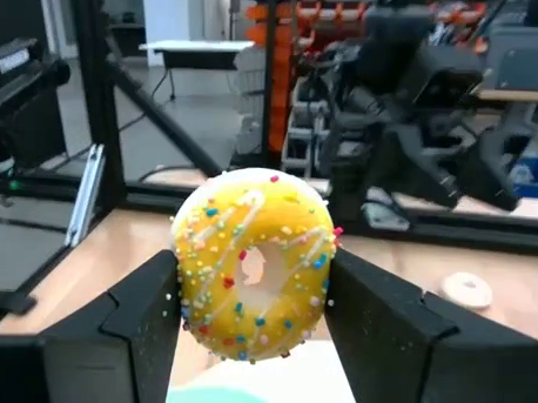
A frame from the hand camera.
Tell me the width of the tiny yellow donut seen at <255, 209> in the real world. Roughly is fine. About 4 centimeters
